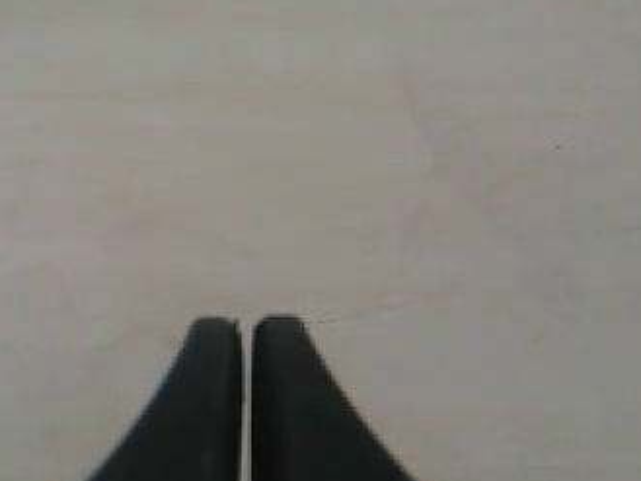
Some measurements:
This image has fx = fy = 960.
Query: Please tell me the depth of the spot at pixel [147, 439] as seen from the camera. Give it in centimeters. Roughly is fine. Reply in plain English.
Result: The spot at pixel [147, 439] appears at a camera distance of 9cm.
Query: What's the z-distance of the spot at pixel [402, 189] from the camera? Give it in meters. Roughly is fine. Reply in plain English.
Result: From where the picture was taken, the spot at pixel [402, 189] is about 0.42m away.
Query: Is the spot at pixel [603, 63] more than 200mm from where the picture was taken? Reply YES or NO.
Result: YES
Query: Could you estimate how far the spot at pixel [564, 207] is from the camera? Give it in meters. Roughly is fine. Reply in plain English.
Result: From where the picture was taken, the spot at pixel [564, 207] is about 0.42m away.
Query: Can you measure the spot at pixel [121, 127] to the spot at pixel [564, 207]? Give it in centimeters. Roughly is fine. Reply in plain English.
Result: The real-world distance between the spot at pixel [121, 127] and the spot at pixel [564, 207] is approximately 20cm.
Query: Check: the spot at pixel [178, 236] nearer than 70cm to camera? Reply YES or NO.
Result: YES
